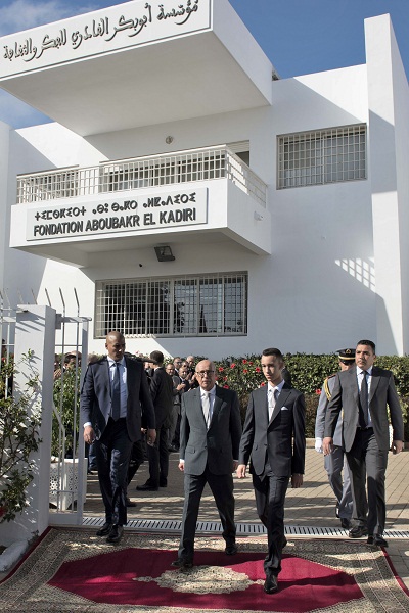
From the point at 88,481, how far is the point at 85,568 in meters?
3.98

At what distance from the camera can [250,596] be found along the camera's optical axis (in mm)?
4824

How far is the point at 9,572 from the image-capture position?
5434mm

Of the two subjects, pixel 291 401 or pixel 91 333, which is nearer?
pixel 291 401

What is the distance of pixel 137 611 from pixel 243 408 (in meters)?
9.52

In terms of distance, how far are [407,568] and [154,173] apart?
12.5m

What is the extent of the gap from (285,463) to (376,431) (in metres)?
1.38

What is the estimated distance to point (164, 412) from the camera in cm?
900

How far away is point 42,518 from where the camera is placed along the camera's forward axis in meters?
6.37

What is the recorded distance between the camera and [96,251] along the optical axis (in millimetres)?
17609

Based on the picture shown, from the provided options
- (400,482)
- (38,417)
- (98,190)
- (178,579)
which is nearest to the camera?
(178,579)

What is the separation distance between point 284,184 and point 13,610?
1346 cm

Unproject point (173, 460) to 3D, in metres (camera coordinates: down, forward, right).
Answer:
(2.80, 11.87, -0.57)

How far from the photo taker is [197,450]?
566 centimetres

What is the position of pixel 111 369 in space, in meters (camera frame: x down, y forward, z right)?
(0.62, 6.45, -0.92)

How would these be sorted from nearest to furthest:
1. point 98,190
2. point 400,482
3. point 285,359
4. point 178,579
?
1. point 178,579
2. point 400,482
3. point 285,359
4. point 98,190

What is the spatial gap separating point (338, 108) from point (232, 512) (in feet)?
41.1

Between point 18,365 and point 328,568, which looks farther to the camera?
point 18,365

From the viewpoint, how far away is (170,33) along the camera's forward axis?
14086mm

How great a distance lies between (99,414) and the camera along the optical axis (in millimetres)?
6312

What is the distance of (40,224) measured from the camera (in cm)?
1590

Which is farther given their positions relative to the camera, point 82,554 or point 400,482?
point 400,482

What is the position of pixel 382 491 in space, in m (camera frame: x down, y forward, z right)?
(1.74, 6.10, 1.67)
